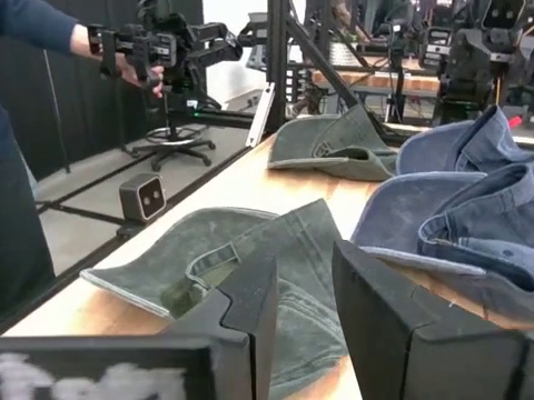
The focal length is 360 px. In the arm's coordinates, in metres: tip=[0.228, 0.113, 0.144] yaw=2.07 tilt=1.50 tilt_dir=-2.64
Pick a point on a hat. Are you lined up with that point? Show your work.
Hat: pixel (457, 223)
Spot straight below the gripper: below the image
Gap right in the image ≈ 0.184 m
Gap up in the image ≈ 0.253 m
Image right, in the arm's axes = (cos(yaw), sin(yaw)) = (cos(2.07), sin(2.07)) = (-0.479, 0.878)
Image up, in the arm's axes = (-sin(yaw), cos(yaw)) = (-0.878, -0.479)
Move = gap right * image right + gap up * image up = 0.184 * (-0.479, 0.878) + 0.253 * (-0.878, -0.479) = (-0.310, 0.040) m
Goal = tip + move = (0.228, 0.113) + (-0.310, 0.040) = (-0.082, 0.153) m
Distance to move = sqrt((-0.310)^2 + 0.040^2) = 0.313 m
Lined up (within 0.02 m)? 0.313 >= 0.02, so no
